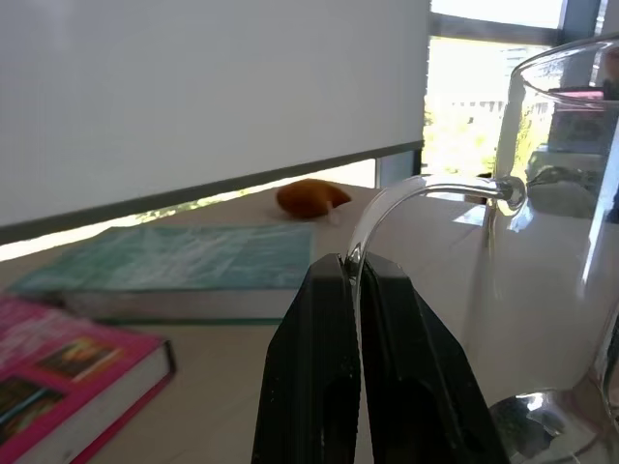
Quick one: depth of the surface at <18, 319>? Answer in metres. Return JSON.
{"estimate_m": 0.263}
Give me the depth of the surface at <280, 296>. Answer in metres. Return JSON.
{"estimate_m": 0.296}
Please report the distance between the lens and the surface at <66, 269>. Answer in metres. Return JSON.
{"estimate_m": 0.344}
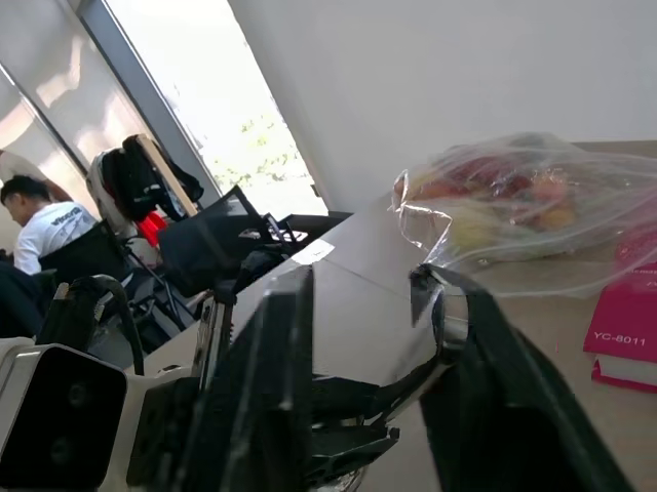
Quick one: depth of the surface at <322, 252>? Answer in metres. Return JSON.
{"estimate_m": 0.737}
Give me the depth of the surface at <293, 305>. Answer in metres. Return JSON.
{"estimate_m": 0.075}
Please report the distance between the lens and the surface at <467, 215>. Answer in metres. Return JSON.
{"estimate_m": 0.381}
